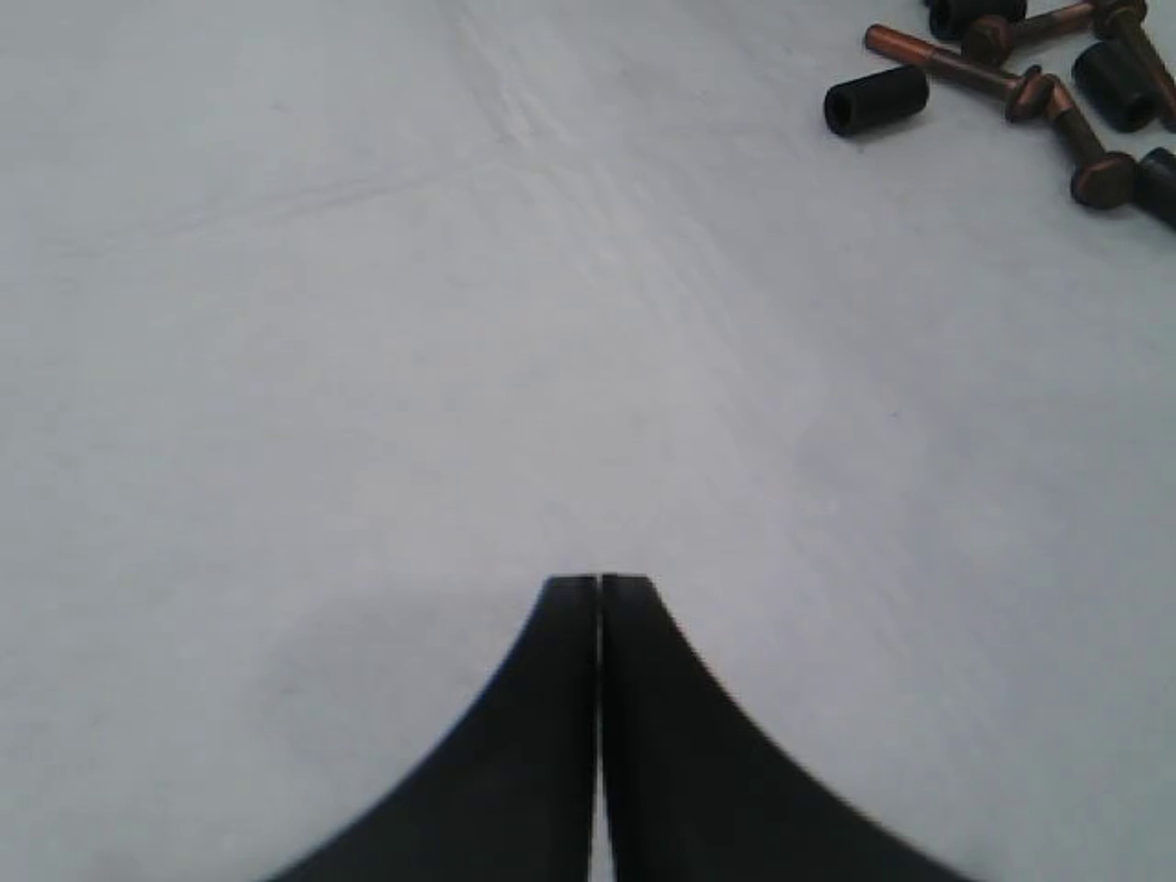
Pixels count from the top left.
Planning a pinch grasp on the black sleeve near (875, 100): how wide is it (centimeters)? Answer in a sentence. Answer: The physical width of the black sleeve near (875, 100) comes out to 2 cm.
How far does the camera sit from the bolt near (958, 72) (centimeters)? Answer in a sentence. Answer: The camera sees the bolt near (958, 72) at a depth of 36 cm.
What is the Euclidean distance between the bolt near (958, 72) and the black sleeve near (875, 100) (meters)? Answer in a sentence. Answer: distance from the bolt near (958, 72) to the black sleeve near (875, 100) is roughly 0.05 m
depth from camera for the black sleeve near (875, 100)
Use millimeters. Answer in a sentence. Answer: The distance from the camera to the black sleeve near (875, 100) is 330 mm.
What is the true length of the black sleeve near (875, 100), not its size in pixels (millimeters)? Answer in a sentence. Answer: The overall length of the black sleeve near (875, 100) works out to 39 mm.
